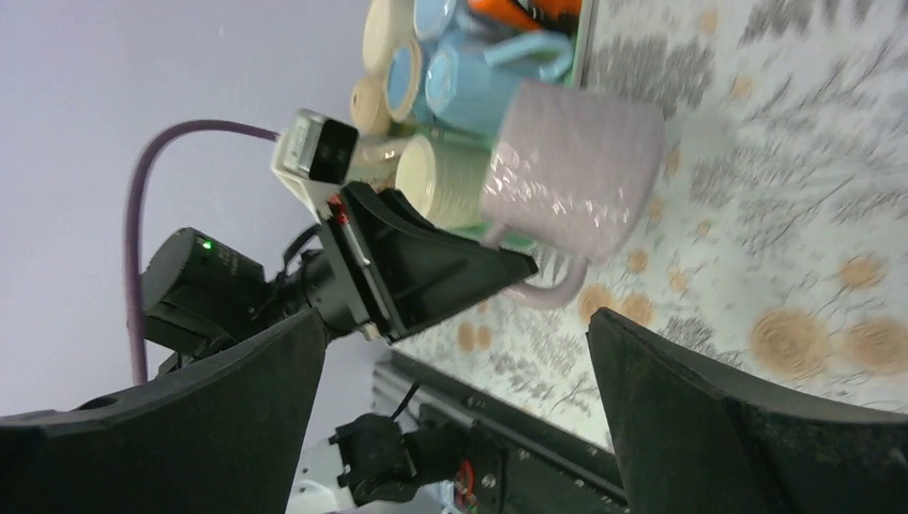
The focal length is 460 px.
Q1. How far in the gripper's pointing direction does the blue mug at (445, 20) lie beyond the fingertips?
A1. 40.1 cm

Q2. Is the blue mug at (445, 20) located at the right of the gripper, in this picture?
A2. Nope

